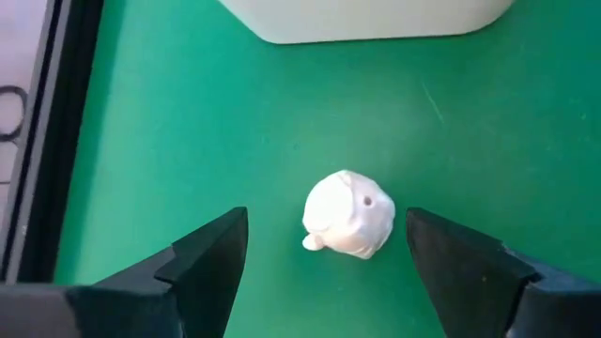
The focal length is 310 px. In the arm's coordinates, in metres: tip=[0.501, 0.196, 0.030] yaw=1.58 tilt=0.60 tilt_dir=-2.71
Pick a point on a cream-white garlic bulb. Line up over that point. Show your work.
Cream-white garlic bulb: pixel (349, 215)
Going straight down, the gripper lands at: (332, 226)
Gap right in the picture ≈ 0.007 m
Gap up in the picture ≈ 0.004 m
Picture right, in the arm's axes = (cos(yaw), sin(yaw)) = (cos(1.58), sin(1.58)) = (-0.009, 1.000)
Picture up, in the arm's axes = (-sin(yaw), cos(yaw)) = (-1.000, -0.009)
Move = gap right · picture right + gap up · picture up = 0.007 · (-0.009, 1.000) + 0.004 · (-1.000, -0.009) = (-0.004, 0.007) m
Target = tip + move = (0.501, 0.196) + (-0.004, 0.007) = (0.497, 0.203) m
Distance to move = √((-0.004)² + 0.007²) = 0.008 m
Already lined up (within 0.02 m)? 0.008 < 0.02, so yes
